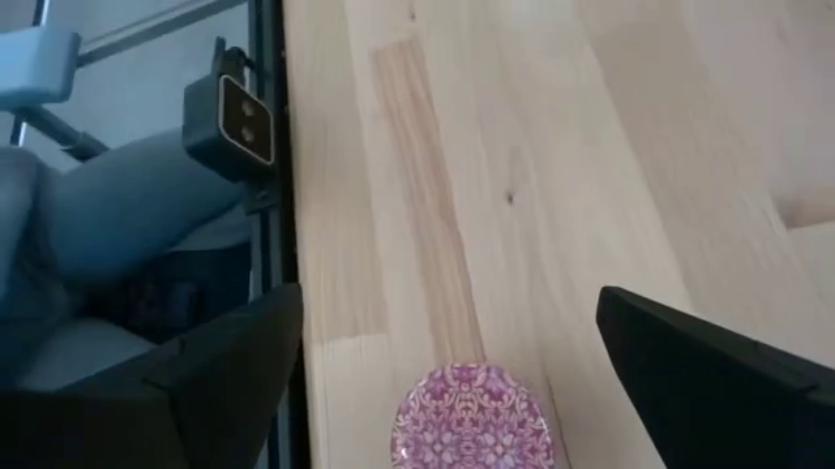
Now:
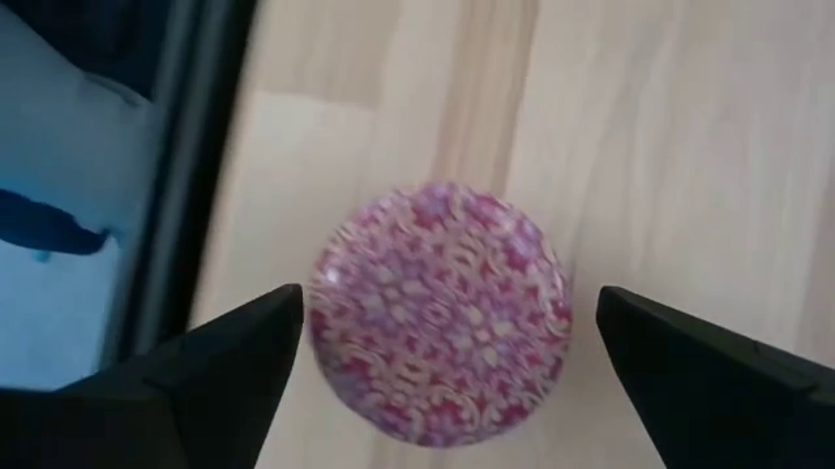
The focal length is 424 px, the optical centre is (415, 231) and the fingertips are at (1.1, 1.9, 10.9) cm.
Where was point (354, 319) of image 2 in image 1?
out of view
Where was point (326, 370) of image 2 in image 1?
out of view
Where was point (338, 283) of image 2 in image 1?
[406, 454]
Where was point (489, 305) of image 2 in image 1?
[494, 428]
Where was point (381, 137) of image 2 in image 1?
[398, 345]
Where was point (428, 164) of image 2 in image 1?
[433, 350]
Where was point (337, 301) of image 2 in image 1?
[410, 466]
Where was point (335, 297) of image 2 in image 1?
[408, 464]
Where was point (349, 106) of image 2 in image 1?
[370, 333]
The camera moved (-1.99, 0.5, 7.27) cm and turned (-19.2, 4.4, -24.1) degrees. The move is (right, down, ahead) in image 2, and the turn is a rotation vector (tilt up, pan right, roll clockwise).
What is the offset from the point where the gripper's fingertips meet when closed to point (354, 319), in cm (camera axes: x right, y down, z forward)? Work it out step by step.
In image 1: out of view, so can't triangulate
Depth ≈ 9.0 cm
Right of the camera = (x − centre x) × depth ÷ focal length = (354 − 415) × 9.0 ÷ 424 = -1.3 cm
Down from the camera = (y − centre y) × depth ÷ focal length = (319 − 231) × 9.0 ÷ 424 = 1.9 cm
Offset = (right, down, depth) − fingertips = (-1.3, 1.9, 9.0) − (1.1, 1.9, 10.9) = (-2.4, 0.0, -1.9) cm
Would closing now pinch that exact spot? maybe
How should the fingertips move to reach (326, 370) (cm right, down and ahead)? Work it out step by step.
In image 1: out of view, so can't triangulate
Depth ≈ 9.2 cm
Right of the camera = (x − centre x) × depth ÷ focal length = (326 − 415) × 9.2 ÷ 424 = -1.9 cm
Down from the camera = (y − centre y) × depth ÷ focal length = (370 − 231) × 9.2 ÷ 424 = 3.0 cm
Offset = (right, down, depth) − fingertips = (-1.9, 3.0, 9.2) − (1.1, 1.9, 10.9) = (-3.0, 1.1, -1.7) cm
Would closing now pinch that exact spot? maybe
